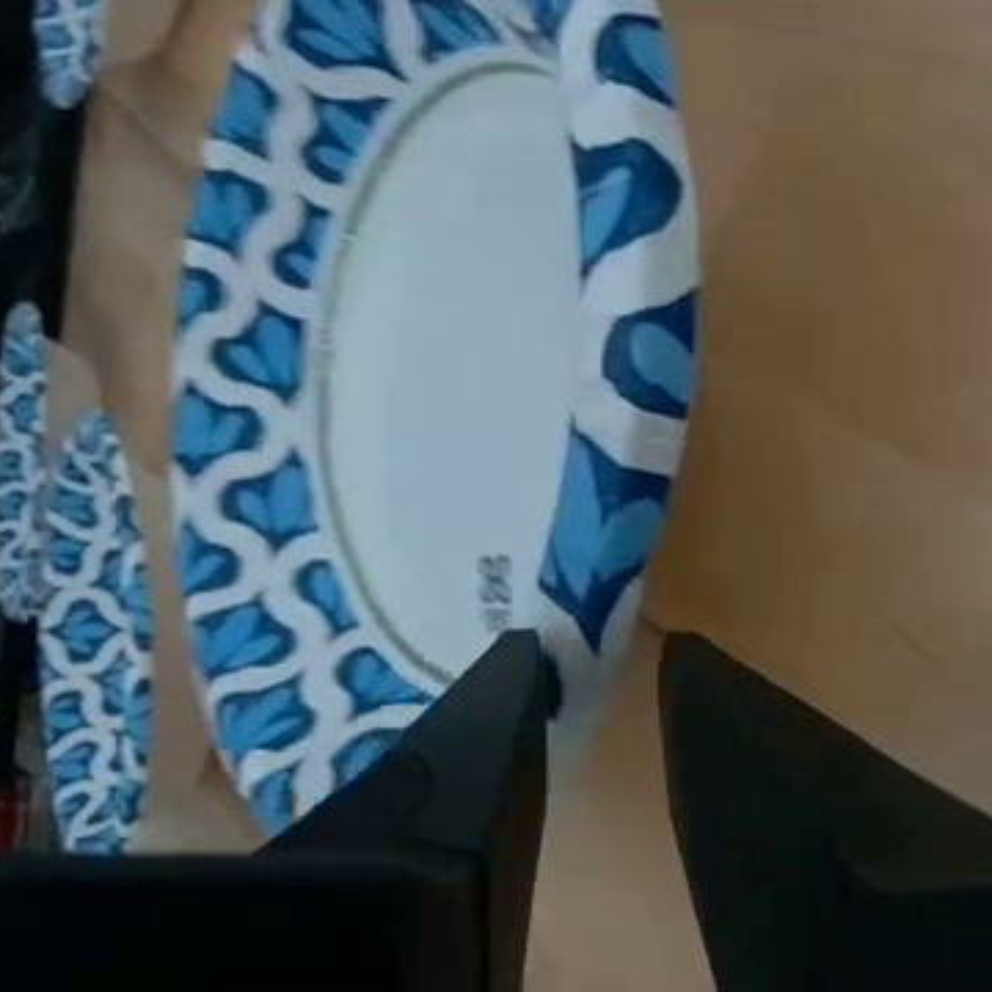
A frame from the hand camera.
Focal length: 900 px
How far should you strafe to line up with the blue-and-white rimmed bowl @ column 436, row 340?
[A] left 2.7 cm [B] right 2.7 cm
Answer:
A
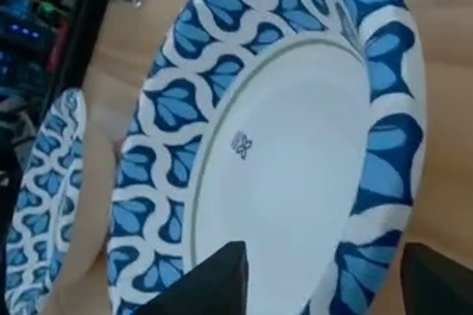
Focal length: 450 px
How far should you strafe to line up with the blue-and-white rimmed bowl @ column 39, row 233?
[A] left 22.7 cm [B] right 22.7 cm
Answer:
A
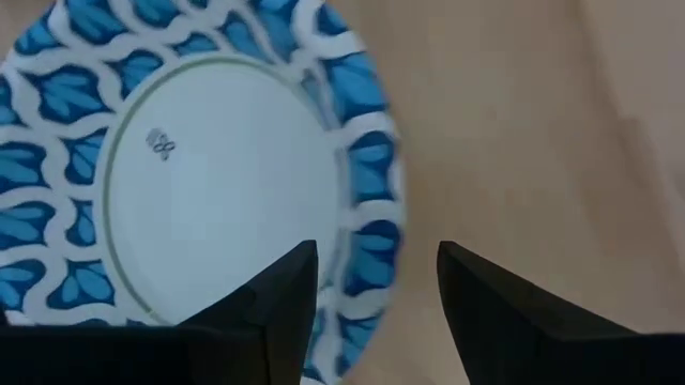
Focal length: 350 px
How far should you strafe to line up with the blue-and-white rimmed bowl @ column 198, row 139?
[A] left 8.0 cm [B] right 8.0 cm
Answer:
A
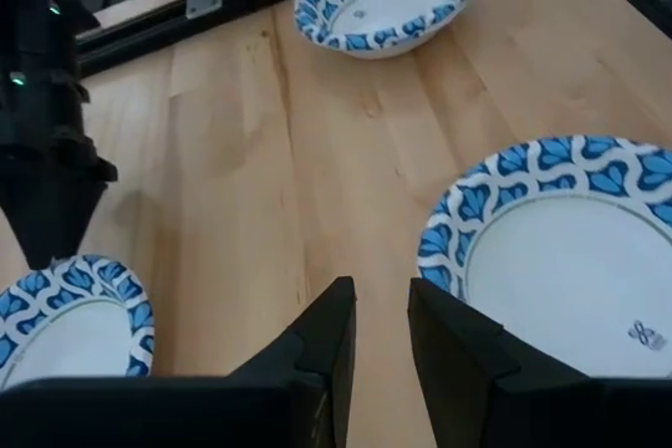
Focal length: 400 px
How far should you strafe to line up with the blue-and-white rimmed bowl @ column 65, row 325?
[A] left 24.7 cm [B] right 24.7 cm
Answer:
A
